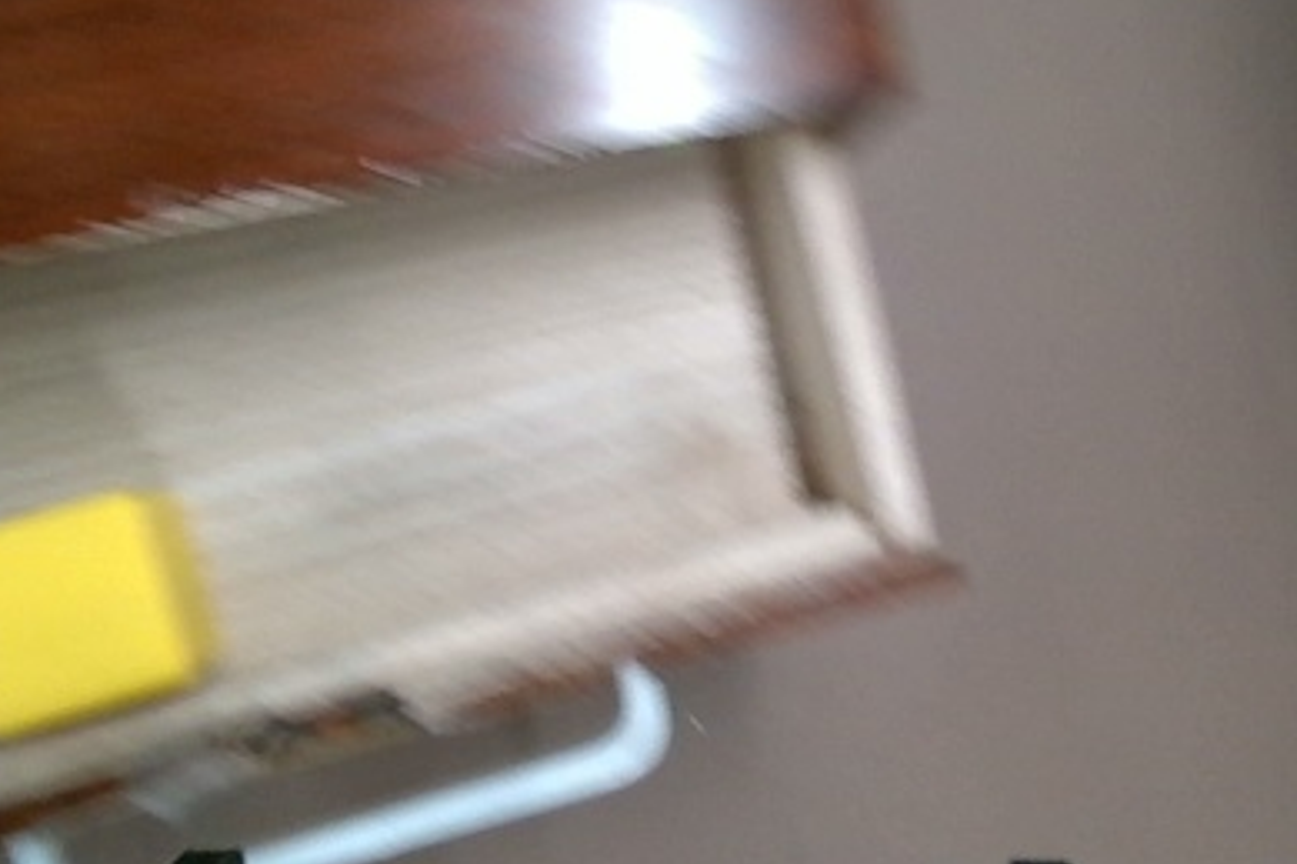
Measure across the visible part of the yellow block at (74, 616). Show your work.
Actual size: about 5.2 cm
Opposite edges: (45, 511), (101, 710)
Size in pixels = sqrt((101 - 45)^2 + (710 - 511)^2) = 207 px
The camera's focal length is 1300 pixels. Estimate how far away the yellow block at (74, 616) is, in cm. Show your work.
Distance = focal length * actual size / size in pixels = 1300 * 5.2 / 207 = 32.7 cm
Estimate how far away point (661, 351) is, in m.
0.396
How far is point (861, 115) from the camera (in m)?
0.340
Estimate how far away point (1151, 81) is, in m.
0.558
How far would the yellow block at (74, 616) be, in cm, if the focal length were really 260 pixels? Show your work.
Distance = focal length * actual size / size in pixels = 260 * 5.2 / 207 = 6.5 cm
